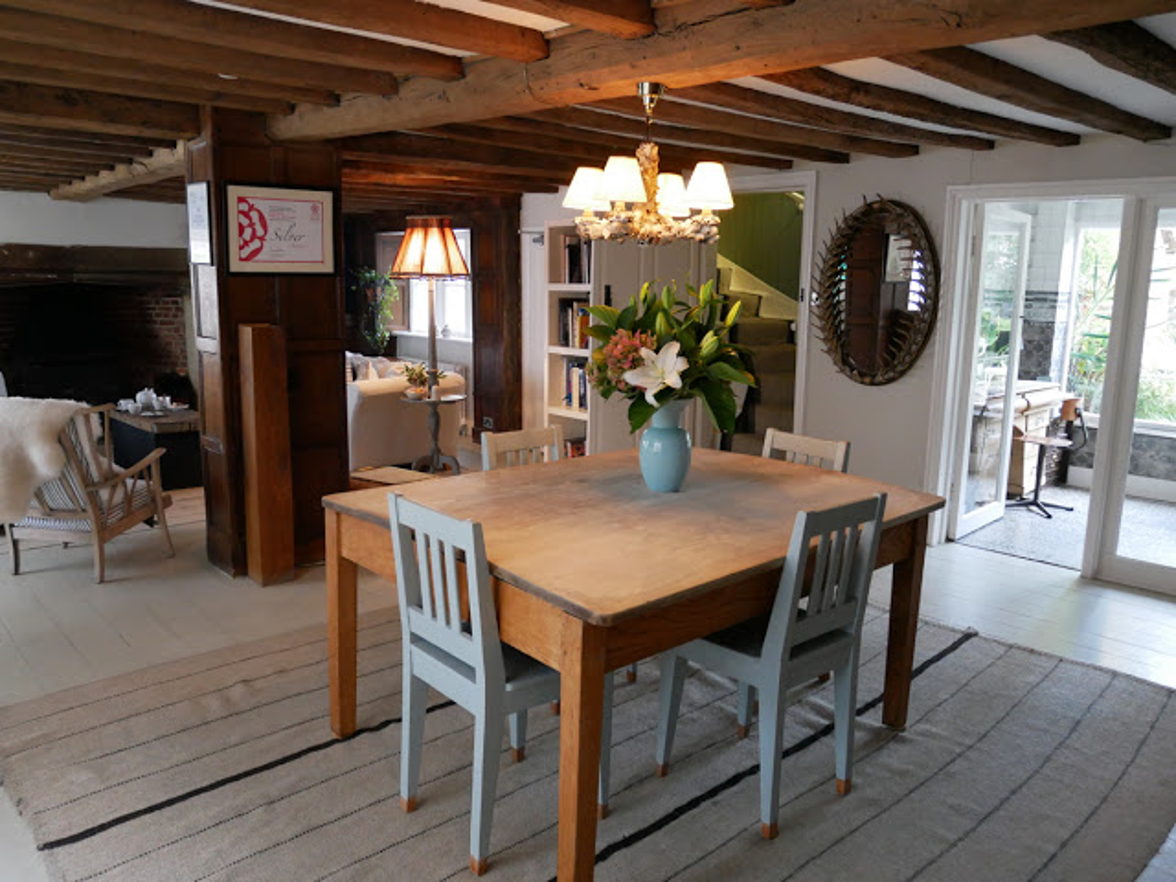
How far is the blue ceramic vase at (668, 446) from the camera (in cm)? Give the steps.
Edges: (672, 400), (671, 493)
Physical size ≈ 29.1 cm
Size in the image = √((672 - 671)² + (493 - 400)²) = 93 px
Focal length ≈ 890 px
Depth = focal length · physical size / size in the image = 890 · 29.1 / 93 = 278.5 cm
